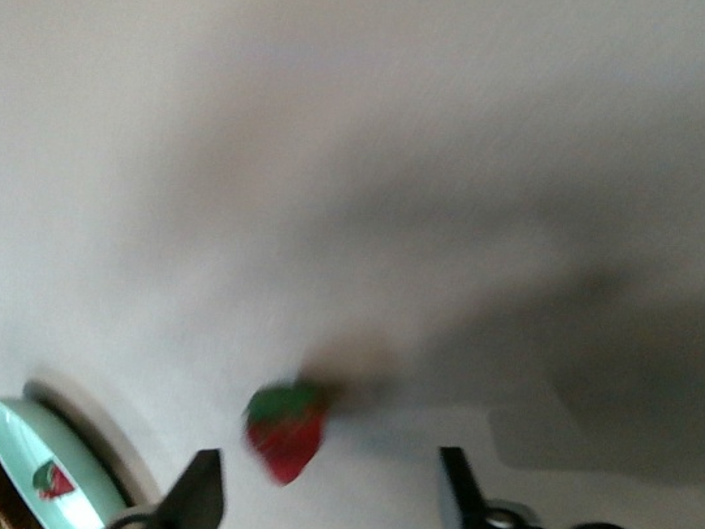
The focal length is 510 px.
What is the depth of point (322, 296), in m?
0.179
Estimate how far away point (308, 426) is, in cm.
19.2
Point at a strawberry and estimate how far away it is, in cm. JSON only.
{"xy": [284, 413], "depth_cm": 19.0}
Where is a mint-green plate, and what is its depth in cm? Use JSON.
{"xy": [24, 446], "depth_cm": 41.2}
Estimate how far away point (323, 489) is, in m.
0.230
